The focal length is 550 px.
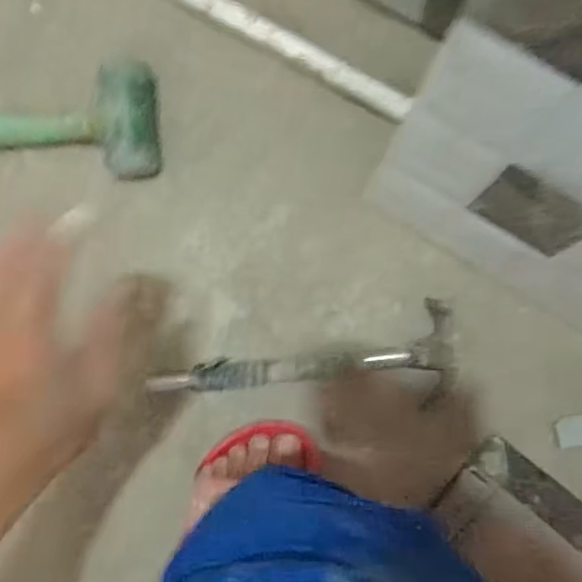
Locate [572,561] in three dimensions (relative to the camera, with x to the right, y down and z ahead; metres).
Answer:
(0.253, 0.243, 0.492)

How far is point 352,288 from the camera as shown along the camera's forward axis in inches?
19.64

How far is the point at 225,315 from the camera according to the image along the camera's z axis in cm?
50.9

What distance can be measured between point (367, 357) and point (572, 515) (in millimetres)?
230

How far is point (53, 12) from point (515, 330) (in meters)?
0.520

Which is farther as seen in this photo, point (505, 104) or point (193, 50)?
point (193, 50)

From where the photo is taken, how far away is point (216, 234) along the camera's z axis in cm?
50.7

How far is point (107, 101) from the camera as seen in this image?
46.9cm

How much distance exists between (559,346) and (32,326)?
490mm

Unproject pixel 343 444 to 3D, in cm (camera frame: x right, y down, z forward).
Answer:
(4.9, 14.2, 50.6)

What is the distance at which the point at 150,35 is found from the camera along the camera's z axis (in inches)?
19.52

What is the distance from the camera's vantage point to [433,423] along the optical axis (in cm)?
49.1

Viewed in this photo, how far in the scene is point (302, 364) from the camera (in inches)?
19.22

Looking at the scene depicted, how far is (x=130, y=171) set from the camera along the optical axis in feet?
1.573

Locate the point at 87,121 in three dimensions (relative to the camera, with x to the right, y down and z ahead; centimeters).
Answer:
(-17.9, -14.9, 48.1)

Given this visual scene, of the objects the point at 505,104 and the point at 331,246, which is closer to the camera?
the point at 505,104

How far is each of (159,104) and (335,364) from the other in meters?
0.289

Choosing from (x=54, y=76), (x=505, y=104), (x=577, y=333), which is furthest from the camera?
(x=54, y=76)

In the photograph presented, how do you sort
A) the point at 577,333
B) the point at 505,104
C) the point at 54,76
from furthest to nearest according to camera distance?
the point at 54,76
the point at 577,333
the point at 505,104

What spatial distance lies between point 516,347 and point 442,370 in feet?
0.252

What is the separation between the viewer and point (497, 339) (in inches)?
20.06

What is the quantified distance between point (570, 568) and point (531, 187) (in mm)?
356
